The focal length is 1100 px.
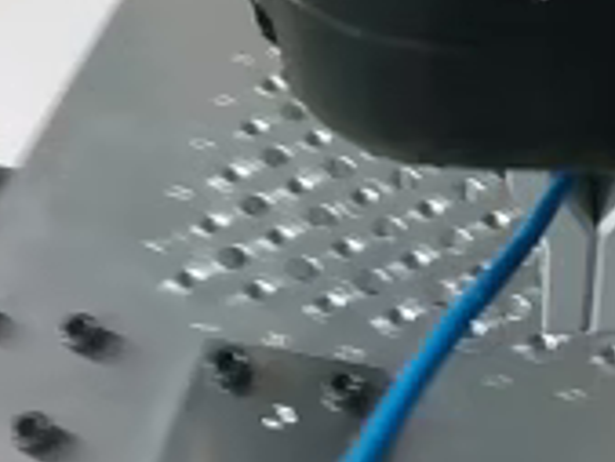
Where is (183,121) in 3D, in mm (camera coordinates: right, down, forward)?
(-38, -34, 359)

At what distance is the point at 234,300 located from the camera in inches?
12.35

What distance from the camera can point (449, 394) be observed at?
0.289 m

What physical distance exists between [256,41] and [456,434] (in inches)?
6.38

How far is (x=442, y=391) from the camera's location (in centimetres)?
28.9

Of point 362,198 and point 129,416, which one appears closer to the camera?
point 129,416

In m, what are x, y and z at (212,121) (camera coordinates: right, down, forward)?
(-0.029, -0.034, 0.358)

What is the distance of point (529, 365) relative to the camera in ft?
0.957

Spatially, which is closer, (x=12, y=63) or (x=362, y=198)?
(x=362, y=198)

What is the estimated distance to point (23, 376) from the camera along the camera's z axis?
0.998 feet

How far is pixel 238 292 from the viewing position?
0.315 metres

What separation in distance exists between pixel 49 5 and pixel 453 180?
124.1cm

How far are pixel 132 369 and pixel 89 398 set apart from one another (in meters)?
0.013

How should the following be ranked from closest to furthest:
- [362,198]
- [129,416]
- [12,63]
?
1. [129,416]
2. [362,198]
3. [12,63]

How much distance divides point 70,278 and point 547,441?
0.457 ft

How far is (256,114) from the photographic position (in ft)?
1.178

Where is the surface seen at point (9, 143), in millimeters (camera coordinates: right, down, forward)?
(-334, -100, 1344)

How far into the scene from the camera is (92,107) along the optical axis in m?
0.366

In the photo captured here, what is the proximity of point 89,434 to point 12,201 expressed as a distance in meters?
0.084

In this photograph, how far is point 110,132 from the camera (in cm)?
35.8

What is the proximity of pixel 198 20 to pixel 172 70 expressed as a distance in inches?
1.01

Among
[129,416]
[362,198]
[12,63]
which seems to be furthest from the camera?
[12,63]
